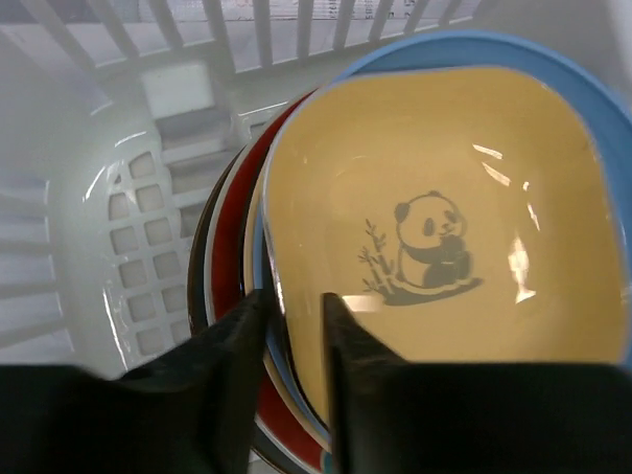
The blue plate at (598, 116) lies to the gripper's right.
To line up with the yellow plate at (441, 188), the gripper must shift right.
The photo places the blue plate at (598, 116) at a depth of 17.7 cm.
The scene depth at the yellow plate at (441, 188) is 18.3 cm.
